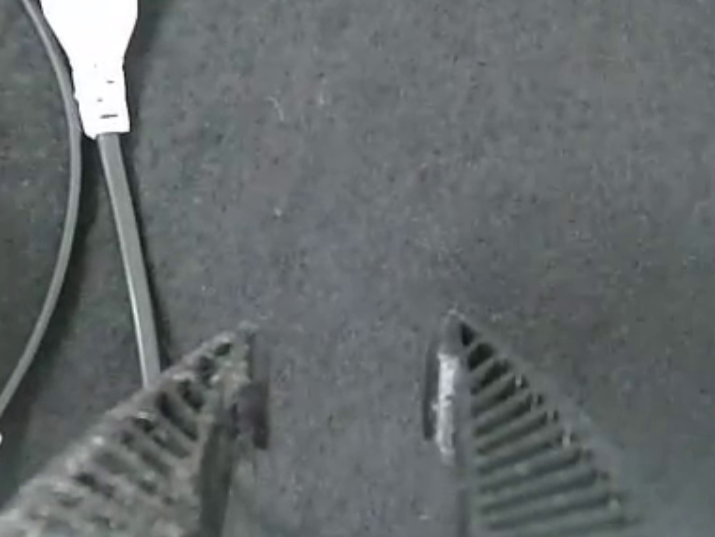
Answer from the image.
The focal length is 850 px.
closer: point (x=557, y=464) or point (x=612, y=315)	point (x=557, y=464)
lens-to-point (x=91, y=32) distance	0.178 metres
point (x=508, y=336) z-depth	0.180 metres
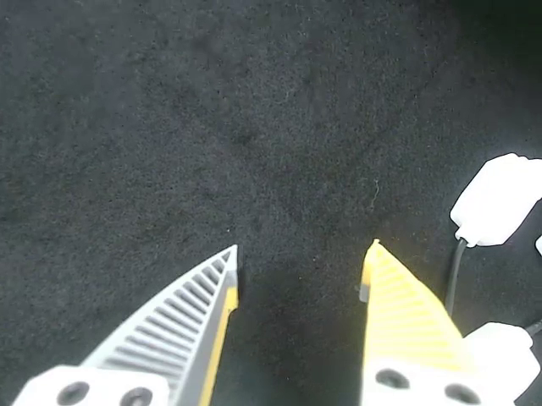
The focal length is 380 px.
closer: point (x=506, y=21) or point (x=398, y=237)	point (x=398, y=237)
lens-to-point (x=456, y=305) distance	0.206 metres
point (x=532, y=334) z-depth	0.214 metres
